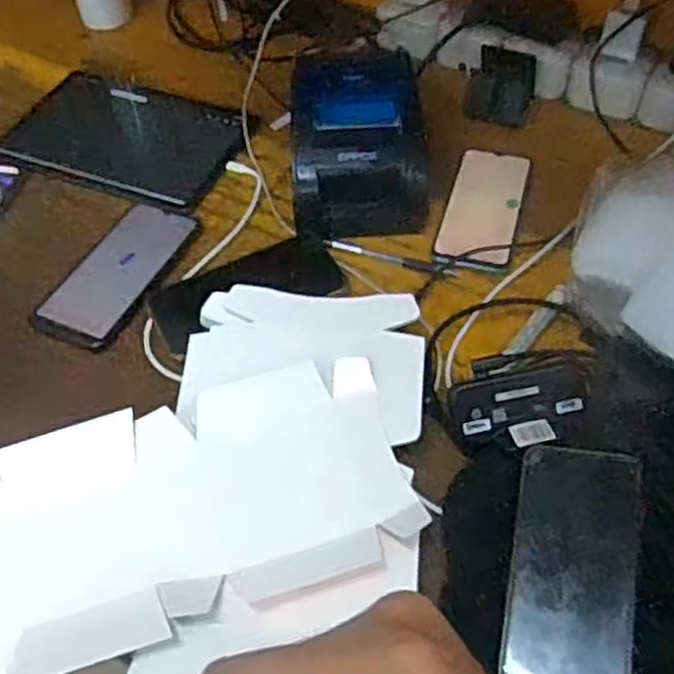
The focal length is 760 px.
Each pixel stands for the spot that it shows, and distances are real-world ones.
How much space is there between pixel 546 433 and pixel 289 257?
29.4 centimetres

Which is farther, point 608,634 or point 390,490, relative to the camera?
point 390,490

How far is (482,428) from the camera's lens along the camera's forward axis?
558 mm

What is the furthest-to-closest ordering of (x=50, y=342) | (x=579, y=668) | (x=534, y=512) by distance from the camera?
(x=50, y=342), (x=534, y=512), (x=579, y=668)

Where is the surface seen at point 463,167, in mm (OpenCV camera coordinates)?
(129, -171, 761)

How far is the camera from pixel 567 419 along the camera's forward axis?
1.841 ft

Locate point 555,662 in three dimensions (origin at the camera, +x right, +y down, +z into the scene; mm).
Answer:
(133, 198, 461)

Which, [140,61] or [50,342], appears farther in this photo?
[140,61]

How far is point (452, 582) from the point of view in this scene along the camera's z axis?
524 millimetres

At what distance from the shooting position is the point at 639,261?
0.54 metres

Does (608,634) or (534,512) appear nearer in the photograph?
(608,634)

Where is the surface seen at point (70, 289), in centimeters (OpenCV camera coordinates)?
(-23.8, -4.3, 68.8)

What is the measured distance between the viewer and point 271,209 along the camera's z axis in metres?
0.75

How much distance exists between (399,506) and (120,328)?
29.2cm

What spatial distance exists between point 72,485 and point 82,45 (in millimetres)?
626

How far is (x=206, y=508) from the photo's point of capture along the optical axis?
562 millimetres

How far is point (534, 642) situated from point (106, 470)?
0.32 meters

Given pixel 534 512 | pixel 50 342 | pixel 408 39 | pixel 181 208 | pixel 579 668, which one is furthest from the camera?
pixel 408 39

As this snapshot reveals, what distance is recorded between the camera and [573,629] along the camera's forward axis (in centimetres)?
46.8

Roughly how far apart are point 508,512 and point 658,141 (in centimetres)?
44.7

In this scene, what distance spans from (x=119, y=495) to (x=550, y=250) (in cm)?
42.3

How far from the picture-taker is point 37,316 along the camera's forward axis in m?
0.67

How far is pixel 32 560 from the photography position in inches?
20.99
